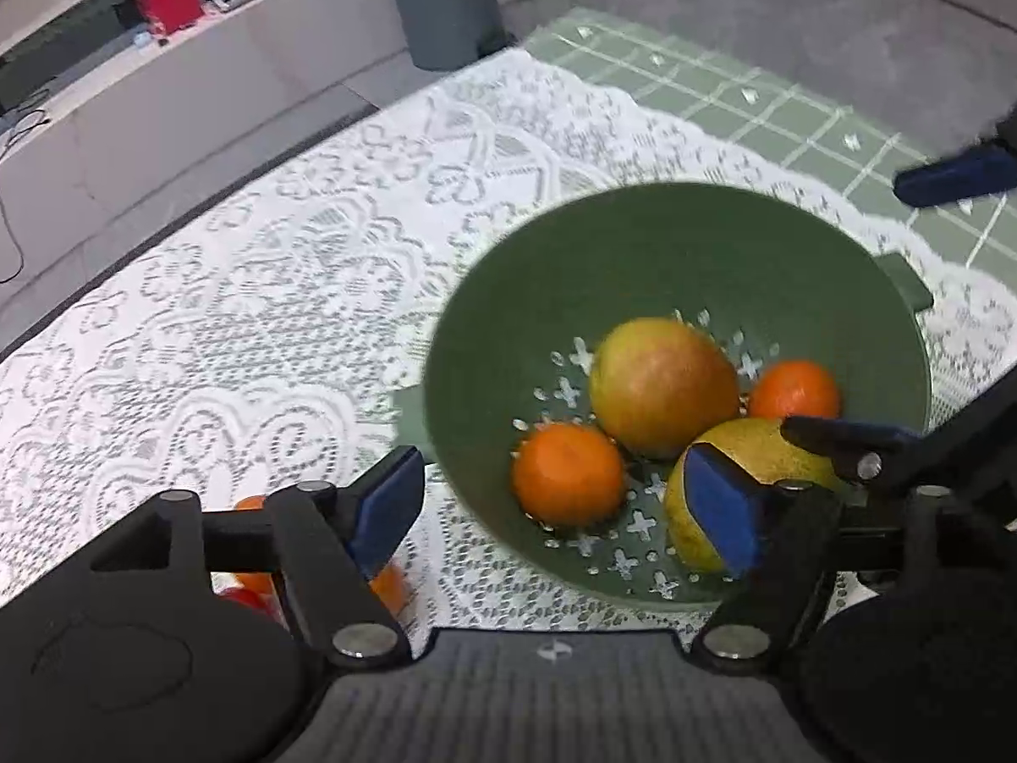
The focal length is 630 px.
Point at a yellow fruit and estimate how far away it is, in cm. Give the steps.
Pixel: (660, 381)
Endpoints: (598, 422), (717, 345)
Apparent size = √((717 − 598)² + (422 − 345)²) = 142 px
Actual size ≈ 6.0 cm
Depth = focal length × actual size / apparent size = 630 × 6.0 / 142 = 26.6 cm
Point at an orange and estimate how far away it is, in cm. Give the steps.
Pixel: (566, 468)
Endpoints: (512, 475), (624, 475)
Apparent size = 624 − 512 = 112 px
Actual size ≈ 4.6 cm
Depth = focal length × actual size / apparent size = 630 × 4.6 / 112 = 25.9 cm
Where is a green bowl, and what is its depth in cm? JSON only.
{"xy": [777, 285], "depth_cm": 29.4}
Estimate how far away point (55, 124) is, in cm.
104.2
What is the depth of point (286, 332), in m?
0.37
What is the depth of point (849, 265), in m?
0.26
